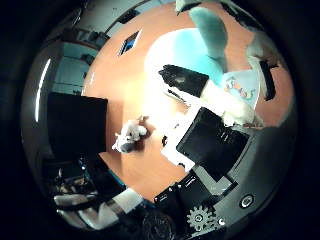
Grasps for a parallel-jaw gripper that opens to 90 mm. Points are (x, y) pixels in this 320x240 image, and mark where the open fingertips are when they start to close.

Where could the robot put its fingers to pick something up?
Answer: [[120, 129], [136, 148]]

